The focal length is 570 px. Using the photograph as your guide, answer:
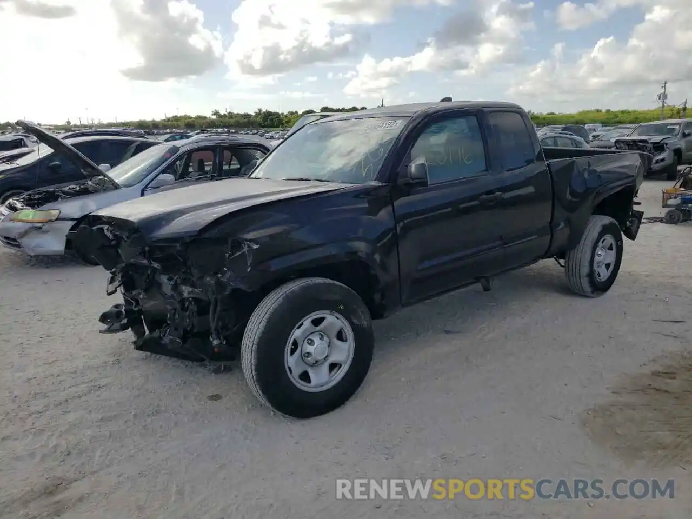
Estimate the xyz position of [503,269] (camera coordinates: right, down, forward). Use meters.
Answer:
(1.38, 0.09, 5.03)

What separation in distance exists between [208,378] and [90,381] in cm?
86

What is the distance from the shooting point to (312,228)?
3619 mm

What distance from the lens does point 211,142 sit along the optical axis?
809cm

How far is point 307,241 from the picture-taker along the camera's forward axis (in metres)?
3.58

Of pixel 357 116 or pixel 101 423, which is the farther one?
pixel 357 116

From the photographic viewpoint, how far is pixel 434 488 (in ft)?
9.73

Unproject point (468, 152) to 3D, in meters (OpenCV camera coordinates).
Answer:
(1.02, -0.89, 4.76)

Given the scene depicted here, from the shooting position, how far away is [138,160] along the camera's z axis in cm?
822

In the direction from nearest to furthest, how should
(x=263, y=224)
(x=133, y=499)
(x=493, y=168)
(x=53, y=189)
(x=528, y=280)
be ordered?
(x=133, y=499)
(x=263, y=224)
(x=493, y=168)
(x=528, y=280)
(x=53, y=189)

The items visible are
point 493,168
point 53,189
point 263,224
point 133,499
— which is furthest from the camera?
point 53,189

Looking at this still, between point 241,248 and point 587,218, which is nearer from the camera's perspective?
point 241,248

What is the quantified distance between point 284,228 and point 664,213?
30.9 ft

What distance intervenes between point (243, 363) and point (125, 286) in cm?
145

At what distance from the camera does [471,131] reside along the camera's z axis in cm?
480

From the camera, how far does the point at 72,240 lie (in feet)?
13.4

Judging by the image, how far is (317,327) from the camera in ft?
11.9

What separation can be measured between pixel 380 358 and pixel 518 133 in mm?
2399

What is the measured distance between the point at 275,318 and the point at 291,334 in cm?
17

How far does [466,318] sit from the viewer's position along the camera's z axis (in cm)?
545

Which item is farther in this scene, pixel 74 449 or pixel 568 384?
pixel 568 384

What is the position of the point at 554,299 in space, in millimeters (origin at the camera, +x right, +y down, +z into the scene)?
(2156, 411, 5934)

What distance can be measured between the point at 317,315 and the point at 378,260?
62 cm
